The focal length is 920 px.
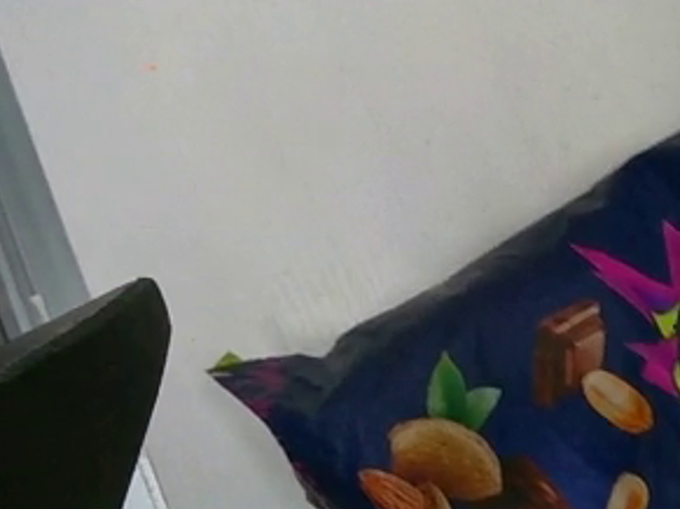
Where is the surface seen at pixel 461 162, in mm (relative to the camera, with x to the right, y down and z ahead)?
(41, -31, 307)

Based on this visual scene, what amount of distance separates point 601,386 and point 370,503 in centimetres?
6.8

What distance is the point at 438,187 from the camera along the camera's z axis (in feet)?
1.014

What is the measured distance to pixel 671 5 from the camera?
29.0cm

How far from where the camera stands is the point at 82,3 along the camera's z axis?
1.156ft

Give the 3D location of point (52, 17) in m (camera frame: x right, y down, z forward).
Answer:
(-0.107, -0.090, 0.356)

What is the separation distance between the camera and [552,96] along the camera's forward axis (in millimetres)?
300

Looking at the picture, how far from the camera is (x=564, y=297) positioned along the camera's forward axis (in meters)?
0.241

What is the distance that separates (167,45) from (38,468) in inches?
9.92

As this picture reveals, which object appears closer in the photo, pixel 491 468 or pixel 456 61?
pixel 491 468

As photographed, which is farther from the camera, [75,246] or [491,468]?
[75,246]

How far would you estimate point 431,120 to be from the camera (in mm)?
311

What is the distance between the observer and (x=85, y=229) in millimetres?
345

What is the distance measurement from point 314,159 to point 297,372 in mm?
81

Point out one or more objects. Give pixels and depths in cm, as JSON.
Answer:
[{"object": "big purple bag", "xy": [599, 463], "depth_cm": 22.5}]

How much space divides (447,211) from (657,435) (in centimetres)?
11.3

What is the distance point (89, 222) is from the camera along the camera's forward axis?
345 millimetres

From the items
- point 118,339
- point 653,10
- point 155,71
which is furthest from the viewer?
point 155,71
